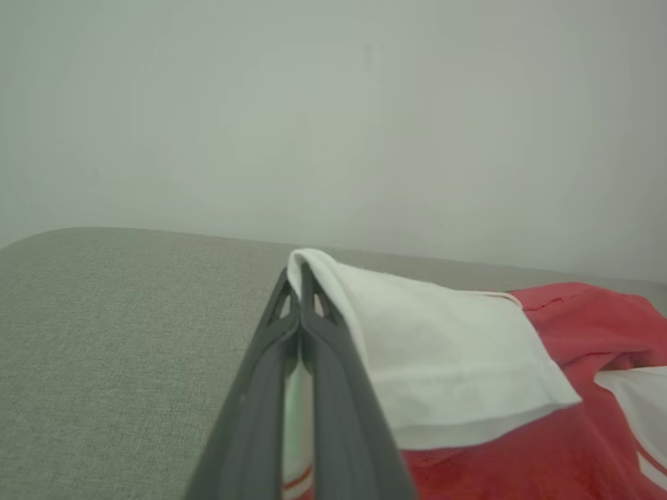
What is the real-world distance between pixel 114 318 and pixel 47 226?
45.3 centimetres

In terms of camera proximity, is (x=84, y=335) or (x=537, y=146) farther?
(x=537, y=146)

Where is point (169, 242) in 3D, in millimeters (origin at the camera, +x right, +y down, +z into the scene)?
(-200, -9, 392)

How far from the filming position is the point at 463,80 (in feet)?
1.743

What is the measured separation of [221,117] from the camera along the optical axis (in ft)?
1.679

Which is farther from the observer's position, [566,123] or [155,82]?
[566,123]

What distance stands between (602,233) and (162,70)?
81.4 centimetres

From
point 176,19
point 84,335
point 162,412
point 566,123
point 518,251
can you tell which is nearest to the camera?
point 162,412

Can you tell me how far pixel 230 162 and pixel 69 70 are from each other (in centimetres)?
27.1

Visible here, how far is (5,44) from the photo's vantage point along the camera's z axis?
0.432m

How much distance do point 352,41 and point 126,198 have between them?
1.438ft

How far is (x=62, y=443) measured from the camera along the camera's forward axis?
0.163 m

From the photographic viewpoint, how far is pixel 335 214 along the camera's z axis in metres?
0.595

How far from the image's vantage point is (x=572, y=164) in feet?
1.987

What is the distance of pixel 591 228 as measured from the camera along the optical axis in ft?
2.169

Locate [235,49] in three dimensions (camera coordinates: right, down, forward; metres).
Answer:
(-0.140, -0.291, 0.479)

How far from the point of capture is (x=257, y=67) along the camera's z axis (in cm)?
49.2

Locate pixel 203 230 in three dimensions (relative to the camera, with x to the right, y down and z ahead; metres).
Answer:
(-0.229, -0.034, 0.579)

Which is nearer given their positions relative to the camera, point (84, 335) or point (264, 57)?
point (84, 335)

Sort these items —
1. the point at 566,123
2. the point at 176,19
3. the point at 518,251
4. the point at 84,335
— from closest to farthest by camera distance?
the point at 84,335 → the point at 176,19 → the point at 566,123 → the point at 518,251

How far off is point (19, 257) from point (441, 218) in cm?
61.3

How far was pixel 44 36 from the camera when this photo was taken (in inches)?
17.20

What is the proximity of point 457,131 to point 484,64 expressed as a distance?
0.098m
